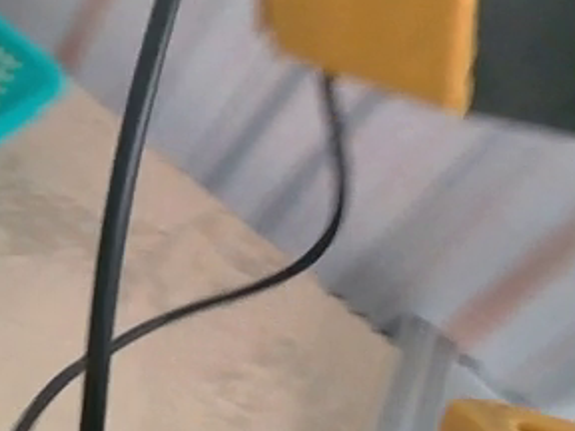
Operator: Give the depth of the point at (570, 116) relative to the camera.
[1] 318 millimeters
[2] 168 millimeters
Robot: 2
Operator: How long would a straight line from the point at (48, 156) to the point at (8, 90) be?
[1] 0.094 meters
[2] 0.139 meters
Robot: 1
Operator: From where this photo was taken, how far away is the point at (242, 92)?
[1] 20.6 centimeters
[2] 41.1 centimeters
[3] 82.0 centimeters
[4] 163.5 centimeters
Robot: 3
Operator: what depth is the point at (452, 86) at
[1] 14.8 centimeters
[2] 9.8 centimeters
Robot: 1
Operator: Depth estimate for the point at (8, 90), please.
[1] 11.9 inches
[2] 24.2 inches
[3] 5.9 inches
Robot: 2
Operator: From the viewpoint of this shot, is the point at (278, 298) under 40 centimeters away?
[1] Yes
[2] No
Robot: 2
